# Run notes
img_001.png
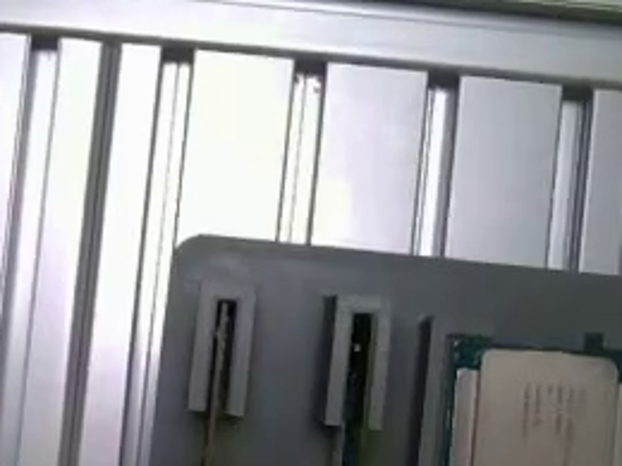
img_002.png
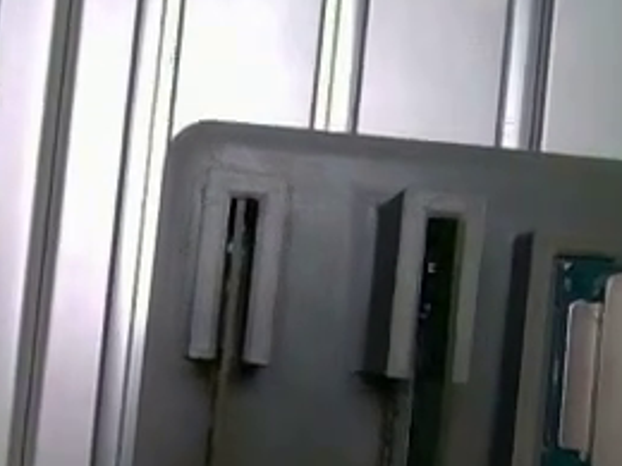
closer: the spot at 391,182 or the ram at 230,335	ram at 230,335
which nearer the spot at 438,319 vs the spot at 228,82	spot at 438,319
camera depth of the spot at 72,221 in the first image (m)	0.276
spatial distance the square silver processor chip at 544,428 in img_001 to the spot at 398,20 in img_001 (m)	0.127
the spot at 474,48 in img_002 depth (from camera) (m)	0.216
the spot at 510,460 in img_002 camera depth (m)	0.193
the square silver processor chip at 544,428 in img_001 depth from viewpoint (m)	0.261
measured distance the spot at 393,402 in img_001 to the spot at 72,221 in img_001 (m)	0.107
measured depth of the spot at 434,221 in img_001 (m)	0.289
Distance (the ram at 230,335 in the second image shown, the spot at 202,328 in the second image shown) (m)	0.007
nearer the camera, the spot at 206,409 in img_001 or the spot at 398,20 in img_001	spot at 206,409 in img_001
